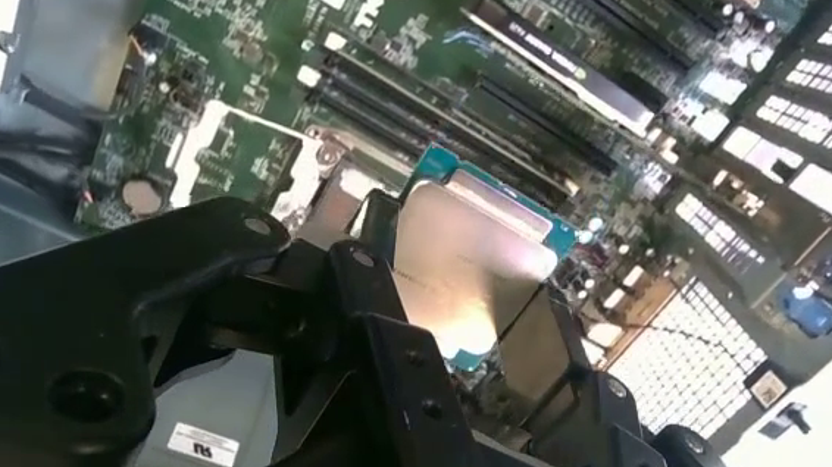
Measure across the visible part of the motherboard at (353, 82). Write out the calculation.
Actual size: about 32.4 cm
Endpoints: (121, 82), (747, 82)
Size in pixels = 747 - 121 = 626 px
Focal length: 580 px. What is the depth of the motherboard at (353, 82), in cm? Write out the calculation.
Distance = focal length * actual size / size in pixels = 580 * 32.4 / 626 = 30.0 cm
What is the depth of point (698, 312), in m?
0.30
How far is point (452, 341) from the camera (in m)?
0.16
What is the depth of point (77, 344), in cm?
6.6
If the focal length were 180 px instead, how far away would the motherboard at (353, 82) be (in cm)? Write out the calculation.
Distance = focal length * actual size / size in pixels = 180 * 32.4 / 626 = 9.3 cm
